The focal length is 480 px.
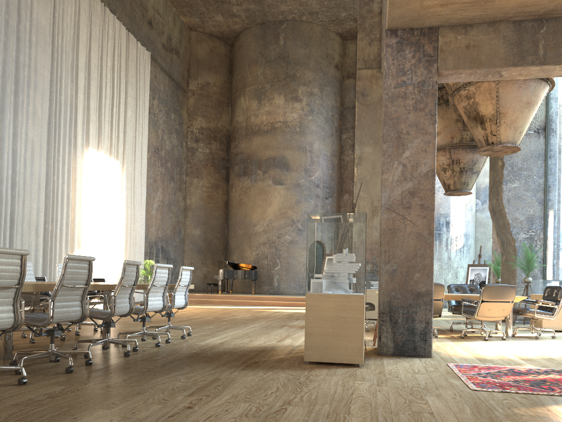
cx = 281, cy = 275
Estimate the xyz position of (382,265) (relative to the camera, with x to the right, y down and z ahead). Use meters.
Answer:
(1.20, -0.13, 5.69)

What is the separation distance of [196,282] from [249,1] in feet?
37.1

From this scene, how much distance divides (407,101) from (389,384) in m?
3.43

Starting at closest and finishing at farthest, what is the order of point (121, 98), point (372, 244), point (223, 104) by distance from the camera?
point (372, 244) → point (121, 98) → point (223, 104)

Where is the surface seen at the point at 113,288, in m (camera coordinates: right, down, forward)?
(-1.84, 0.14, 5.30)

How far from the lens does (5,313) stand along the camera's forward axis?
359 cm

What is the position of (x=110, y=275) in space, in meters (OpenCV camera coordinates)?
(-5.13, -0.04, 14.52)

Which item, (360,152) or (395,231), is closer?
(395,231)

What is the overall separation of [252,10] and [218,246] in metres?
9.62

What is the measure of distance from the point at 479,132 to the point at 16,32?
1015 cm

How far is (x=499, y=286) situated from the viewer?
24.3 feet

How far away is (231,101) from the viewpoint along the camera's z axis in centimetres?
2166

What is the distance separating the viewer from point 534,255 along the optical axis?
1136 cm

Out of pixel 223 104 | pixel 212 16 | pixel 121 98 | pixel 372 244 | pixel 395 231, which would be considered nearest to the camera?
pixel 395 231

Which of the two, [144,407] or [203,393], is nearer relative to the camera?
[144,407]

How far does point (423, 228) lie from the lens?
18.4ft

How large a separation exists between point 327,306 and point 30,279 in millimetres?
4124

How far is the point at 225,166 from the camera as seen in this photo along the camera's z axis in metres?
21.8

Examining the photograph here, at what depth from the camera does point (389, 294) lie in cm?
567

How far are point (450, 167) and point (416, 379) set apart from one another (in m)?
11.4

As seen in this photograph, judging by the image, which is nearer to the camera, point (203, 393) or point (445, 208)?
point (203, 393)

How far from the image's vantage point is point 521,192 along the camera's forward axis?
37.5 feet

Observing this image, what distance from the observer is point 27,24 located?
10829 mm
